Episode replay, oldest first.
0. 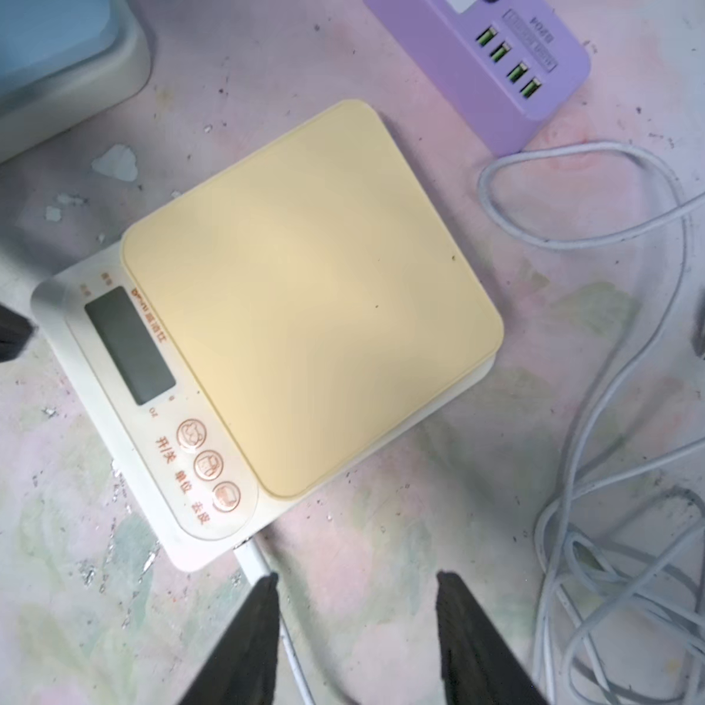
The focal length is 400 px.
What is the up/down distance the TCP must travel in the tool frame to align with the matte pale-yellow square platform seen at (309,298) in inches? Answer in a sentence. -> Relative to where the jaws point in the wrist view, the matte pale-yellow square platform seen at (309,298) is 1.4 inches up.
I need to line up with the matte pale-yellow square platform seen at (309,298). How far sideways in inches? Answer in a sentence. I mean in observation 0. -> To line the gripper up with the matte pale-yellow square platform seen at (309,298), it needs to move 0.7 inches to the left.
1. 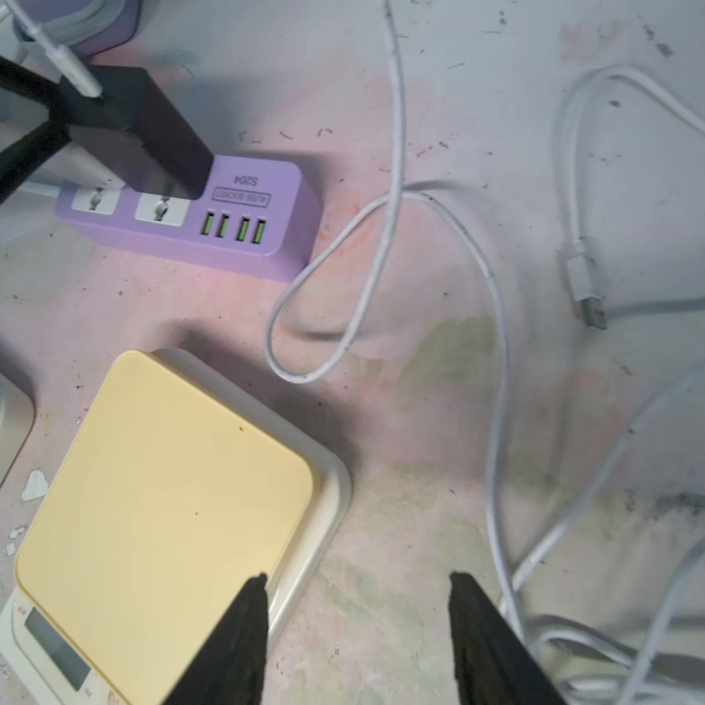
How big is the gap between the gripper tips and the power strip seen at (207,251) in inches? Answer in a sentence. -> Measured at the fingertips, my distance to the power strip seen at (207,251) is 7.0 inches.
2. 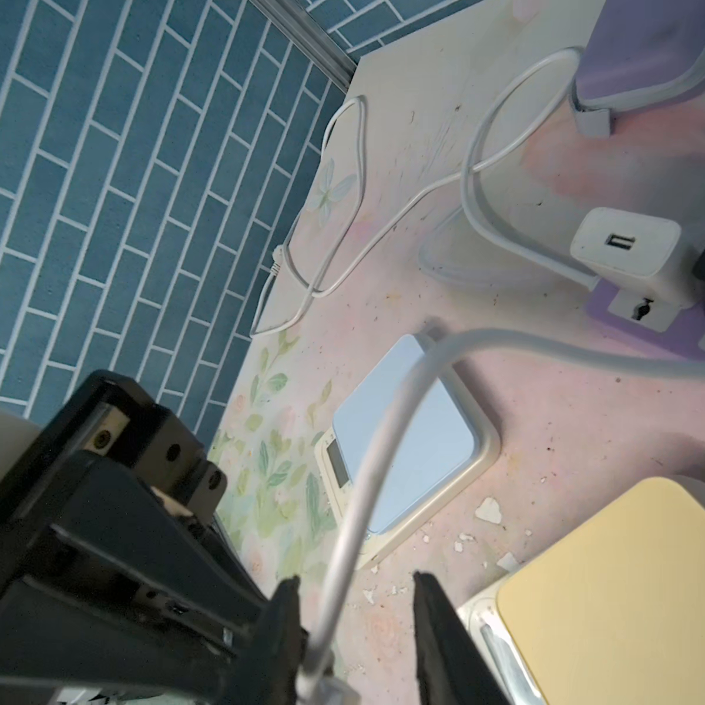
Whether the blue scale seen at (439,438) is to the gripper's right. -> yes
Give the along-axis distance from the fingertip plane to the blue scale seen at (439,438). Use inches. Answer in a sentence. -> Counting only the direction the gripper points, the blue scale seen at (439,438) is ahead of the jaw tips by 7.5 inches.
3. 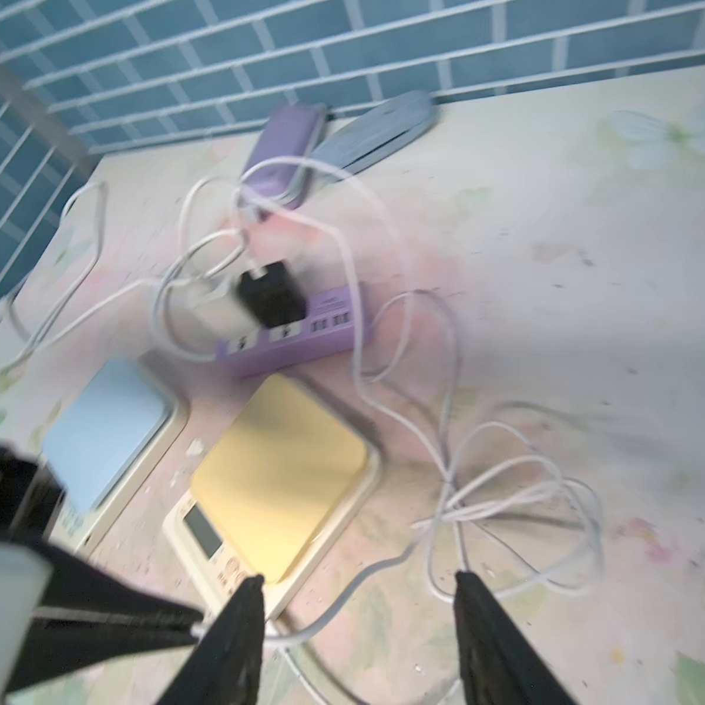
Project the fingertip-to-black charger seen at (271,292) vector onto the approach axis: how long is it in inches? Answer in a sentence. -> Moving straight along its axis, the tool tip reaches the level of the black charger seen at (271,292) after 11.6 inches.
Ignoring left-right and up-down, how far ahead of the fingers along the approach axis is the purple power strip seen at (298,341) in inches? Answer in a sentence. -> Only counting the approach direction, the purple power strip seen at (298,341) is forward of the fingertip plane by 11.7 inches.
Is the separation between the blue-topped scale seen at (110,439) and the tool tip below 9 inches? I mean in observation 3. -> no
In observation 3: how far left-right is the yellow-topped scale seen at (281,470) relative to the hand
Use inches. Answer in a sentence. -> Relative to the jaws, the side-to-side position of the yellow-topped scale seen at (281,470) is 2.3 inches to the left.
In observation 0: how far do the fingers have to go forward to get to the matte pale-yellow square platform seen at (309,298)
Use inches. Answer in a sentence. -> Along the tool axis, the matte pale-yellow square platform seen at (309,298) sits beyond the tool tip by 4.0 inches.
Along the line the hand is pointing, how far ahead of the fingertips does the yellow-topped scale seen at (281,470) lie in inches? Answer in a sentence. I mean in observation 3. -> The along-axis distance from the fingertips to the yellow-topped scale seen at (281,470) works out to 7.8 inches.
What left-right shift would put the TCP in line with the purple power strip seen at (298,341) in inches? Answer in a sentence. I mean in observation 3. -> Seen from the wrist camera, the purple power strip seen at (298,341) is offset from the fingertips by 2.1 inches to the left.
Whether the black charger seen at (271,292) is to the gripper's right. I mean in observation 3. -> no
